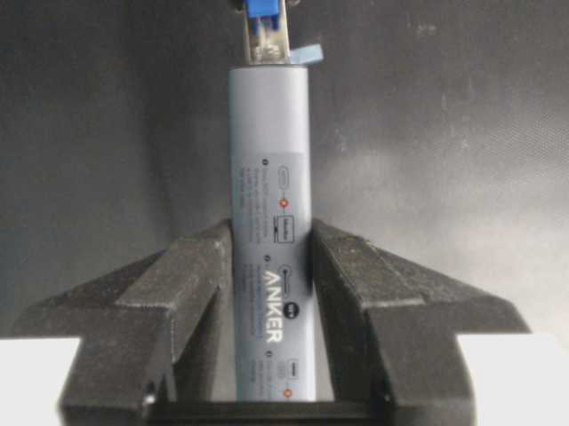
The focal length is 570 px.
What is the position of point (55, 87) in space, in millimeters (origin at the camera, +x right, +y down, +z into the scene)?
(-80, -45, 207)

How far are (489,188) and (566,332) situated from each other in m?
0.062

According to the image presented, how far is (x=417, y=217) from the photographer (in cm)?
20.9

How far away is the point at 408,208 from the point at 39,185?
138 mm

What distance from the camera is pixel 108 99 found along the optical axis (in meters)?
0.206

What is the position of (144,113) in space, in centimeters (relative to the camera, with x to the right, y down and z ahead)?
(-4.7, -3.5, 20.5)

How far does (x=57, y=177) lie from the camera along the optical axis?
21.1 centimetres

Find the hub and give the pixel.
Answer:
[268,177]

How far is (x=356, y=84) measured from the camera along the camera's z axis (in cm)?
20.4

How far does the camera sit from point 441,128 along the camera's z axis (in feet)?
0.671

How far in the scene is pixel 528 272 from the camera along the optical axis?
0.679 feet

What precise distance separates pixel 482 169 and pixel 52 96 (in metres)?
0.159

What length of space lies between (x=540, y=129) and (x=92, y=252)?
0.169 m

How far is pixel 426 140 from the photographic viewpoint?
0.206 meters

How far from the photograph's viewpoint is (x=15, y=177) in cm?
21.1
